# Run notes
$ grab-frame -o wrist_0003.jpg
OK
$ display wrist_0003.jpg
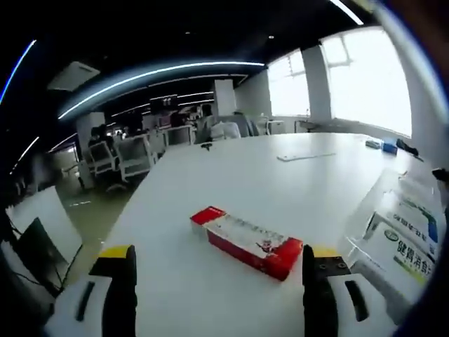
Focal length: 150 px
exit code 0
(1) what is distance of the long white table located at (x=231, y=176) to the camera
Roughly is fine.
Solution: In this image, the depth of the long white table located at (x=231, y=176) is roughly 39 centimeters.
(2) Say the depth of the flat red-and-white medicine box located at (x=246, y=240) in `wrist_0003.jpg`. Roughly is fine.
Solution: The distance between the lens and the flat red-and-white medicine box located at (x=246, y=240) in `wrist_0003.jpg` is 15 centimeters.
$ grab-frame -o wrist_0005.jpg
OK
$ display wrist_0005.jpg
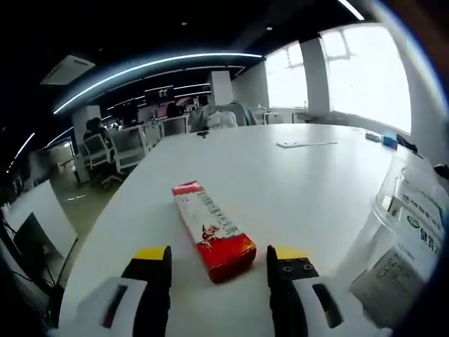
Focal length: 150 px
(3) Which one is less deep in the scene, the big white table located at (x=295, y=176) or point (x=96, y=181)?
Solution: Comparing the big white table located at (x=295, y=176) with point (x=96, y=181), the nearer to the camera is the big white table located at (x=295, y=176).
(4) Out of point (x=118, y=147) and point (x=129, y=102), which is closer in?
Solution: Comparing point (x=118, y=147) with point (x=129, y=102), the nearer to the camera is point (x=118, y=147).
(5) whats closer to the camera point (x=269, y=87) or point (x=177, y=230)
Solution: Measured from the camera, the closer of point (x=269, y=87) and point (x=177, y=230) is point (x=177, y=230).
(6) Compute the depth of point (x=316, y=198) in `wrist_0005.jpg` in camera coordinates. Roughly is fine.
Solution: The camera is separated from point (x=316, y=198) in `wrist_0005.jpg` by 18 centimeters.
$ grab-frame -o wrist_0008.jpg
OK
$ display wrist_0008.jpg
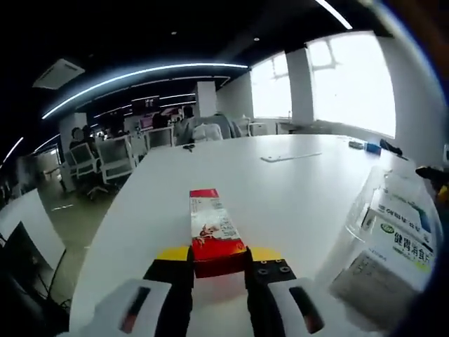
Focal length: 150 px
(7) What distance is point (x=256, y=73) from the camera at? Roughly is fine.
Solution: In this image, the depth of point (x=256, y=73) is roughly 372 centimeters.
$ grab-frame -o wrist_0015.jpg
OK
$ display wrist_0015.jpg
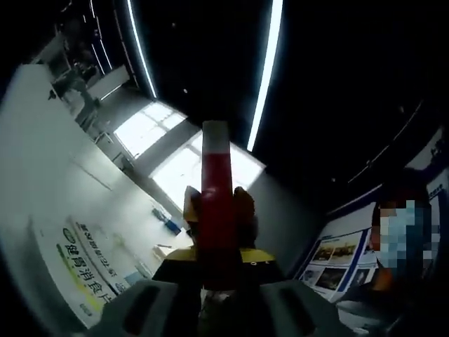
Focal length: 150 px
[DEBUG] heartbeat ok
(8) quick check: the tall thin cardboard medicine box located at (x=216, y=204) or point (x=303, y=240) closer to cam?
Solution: Measured from the camera, the closer of the tall thin cardboard medicine box located at (x=216, y=204) and point (x=303, y=240) is the tall thin cardboard medicine box located at (x=216, y=204).
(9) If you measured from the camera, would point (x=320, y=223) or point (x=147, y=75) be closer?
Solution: In the depth comparison of point (x=320, y=223) and point (x=147, y=75), the closer one is point (x=320, y=223).
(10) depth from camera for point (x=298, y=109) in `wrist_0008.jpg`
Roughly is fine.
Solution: Relative to the camera, point (x=298, y=109) in `wrist_0008.jpg` sits at a depth of 273 centimeters.
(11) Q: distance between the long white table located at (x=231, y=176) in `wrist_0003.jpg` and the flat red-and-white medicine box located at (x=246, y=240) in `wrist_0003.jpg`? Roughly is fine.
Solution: The 3D distance between the long white table located at (x=231, y=176) in `wrist_0003.jpg` and the flat red-and-white medicine box located at (x=246, y=240) in `wrist_0003.jpg` comes to 25 centimeters.
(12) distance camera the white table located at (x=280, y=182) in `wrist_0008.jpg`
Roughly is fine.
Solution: Relative to the camera, the white table located at (x=280, y=182) in `wrist_0008.jpg` sits at a depth of 31 centimeters.
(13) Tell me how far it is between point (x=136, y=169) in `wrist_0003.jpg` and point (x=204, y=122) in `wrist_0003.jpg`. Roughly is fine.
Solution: The estimated distance from point (x=204, y=122) in `wrist_0003.jpg` to point (x=136, y=169) in `wrist_0003.jpg` is 114 centimeters.
